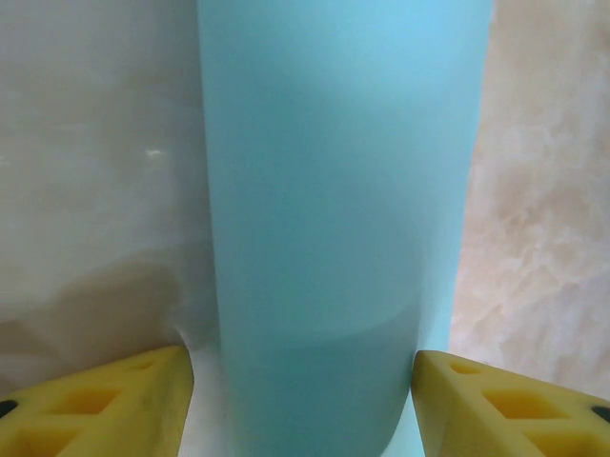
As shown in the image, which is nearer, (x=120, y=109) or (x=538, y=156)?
(x=120, y=109)

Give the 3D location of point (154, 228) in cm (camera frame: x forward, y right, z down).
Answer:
(8.4, -3.2, -0.1)

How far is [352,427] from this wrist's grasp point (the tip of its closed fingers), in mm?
18

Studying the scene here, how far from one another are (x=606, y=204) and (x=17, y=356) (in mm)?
253

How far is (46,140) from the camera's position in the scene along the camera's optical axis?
0.07m

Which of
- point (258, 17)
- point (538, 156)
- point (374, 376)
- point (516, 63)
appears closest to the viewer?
point (258, 17)

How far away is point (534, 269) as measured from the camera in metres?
0.17

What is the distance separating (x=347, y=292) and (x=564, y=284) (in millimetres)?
172

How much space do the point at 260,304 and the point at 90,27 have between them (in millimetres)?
62

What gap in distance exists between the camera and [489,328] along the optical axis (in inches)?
6.50

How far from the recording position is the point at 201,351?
9.7cm

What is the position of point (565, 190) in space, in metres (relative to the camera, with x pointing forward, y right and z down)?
(0.170, 0.123, -0.019)

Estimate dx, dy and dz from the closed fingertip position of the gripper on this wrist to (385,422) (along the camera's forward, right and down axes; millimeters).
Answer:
(2, 22, 15)

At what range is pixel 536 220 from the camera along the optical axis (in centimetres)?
16.3

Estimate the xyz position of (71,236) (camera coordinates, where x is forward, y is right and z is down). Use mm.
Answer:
(76, -46, 1)

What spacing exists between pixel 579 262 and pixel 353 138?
0.614 feet

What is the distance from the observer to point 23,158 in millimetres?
69

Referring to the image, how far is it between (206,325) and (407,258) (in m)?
0.05

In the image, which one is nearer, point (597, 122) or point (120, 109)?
point (120, 109)

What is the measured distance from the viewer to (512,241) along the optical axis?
0.16 meters

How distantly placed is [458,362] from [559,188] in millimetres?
128

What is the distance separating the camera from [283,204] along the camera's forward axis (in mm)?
72

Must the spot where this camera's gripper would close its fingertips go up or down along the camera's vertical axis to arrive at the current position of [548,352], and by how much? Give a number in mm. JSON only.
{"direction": "down", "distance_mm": 32}

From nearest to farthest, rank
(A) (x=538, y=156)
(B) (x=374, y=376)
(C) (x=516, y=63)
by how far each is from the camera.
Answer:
(B) (x=374, y=376) → (C) (x=516, y=63) → (A) (x=538, y=156)

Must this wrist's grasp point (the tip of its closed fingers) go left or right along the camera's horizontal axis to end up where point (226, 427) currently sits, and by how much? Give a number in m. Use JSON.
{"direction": "left", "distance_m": 0.021}

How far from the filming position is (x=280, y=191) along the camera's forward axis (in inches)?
2.81
